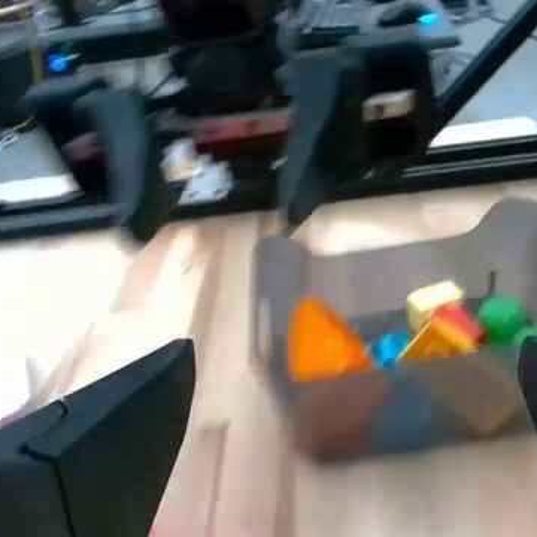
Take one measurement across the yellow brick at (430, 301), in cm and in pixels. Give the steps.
Physical span ≈ 4.1 cm
Edges: (407, 317), (456, 284)
Span in pixels = √((456 − 407)² + (317 − 284)²) = 59 px
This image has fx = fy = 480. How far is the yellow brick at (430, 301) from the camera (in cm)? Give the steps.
Distance = focal length × physical span / span in pixels = 480 × 4.1 / 59 = 33.4 cm
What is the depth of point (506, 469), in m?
0.257
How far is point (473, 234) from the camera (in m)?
0.348
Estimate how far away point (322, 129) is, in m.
0.189
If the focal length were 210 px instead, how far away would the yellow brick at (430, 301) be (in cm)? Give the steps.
Distance = focal length × physical span / span in pixels = 210 × 4.1 / 59 = 14.6 cm
